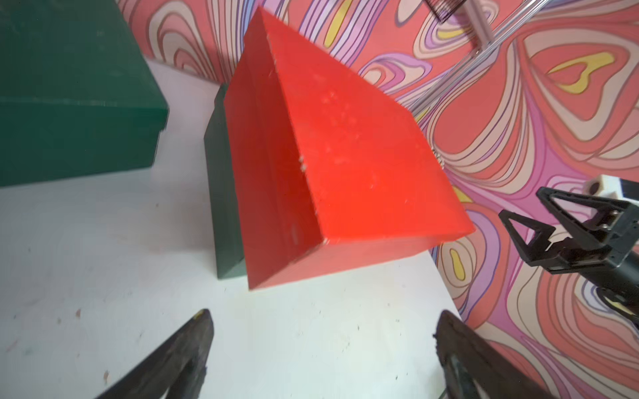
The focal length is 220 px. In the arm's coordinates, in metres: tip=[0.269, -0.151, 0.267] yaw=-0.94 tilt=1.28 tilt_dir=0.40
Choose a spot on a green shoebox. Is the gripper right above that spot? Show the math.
Green shoebox: at (85, 108)
Where the gripper would land: (179, 375)
Offset right in the image ≈ -0.176 m
Offset up in the image ≈ 0.172 m
Image right, in the arm's axes = (cos(yaw), sin(yaw)) = (cos(-0.94), sin(-0.94)) = (0.590, -0.808)
Image up, in the arm's axes = (-sin(yaw), cos(yaw)) = (0.808, 0.590)
Move = offset right × image right + offset up × image up = -0.176 × (0.590, -0.808) + 0.172 × (0.808, 0.590) = (0.035, 0.244) m
Goal = tip + move = (0.269, -0.151) + (0.035, 0.244) = (0.304, 0.093) m
Distance to move = √(0.035² + 0.244²) = 0.246 m
Lined up (within 0.02 m)? 0.246 ≥ 0.02, so no
